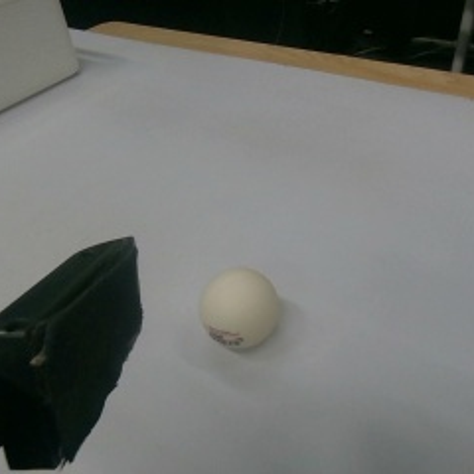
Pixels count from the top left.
From this photo, how wide is the ball located at (241, 301)?

Approximately 3.8 centimeters

How far is the ball located at (241, 301) from where the picture was taken?

Approximately 20.2 centimeters

